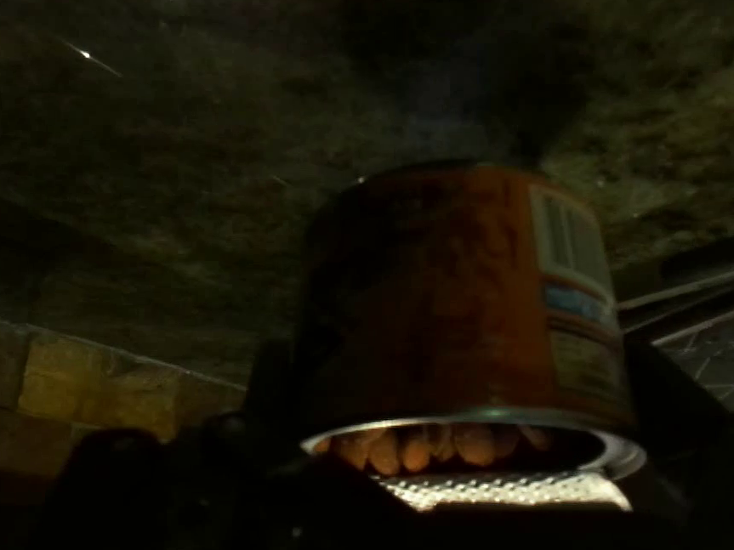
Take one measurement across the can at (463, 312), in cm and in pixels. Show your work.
Real size ≈ 7.0 cm
Edges: (301, 298), (617, 326)
Size in pixels = √((617 − 301)² + (326 − 298)²) = 317 px
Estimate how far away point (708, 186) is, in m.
0.260
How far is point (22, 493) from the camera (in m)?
0.326
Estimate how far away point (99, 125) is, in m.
0.215
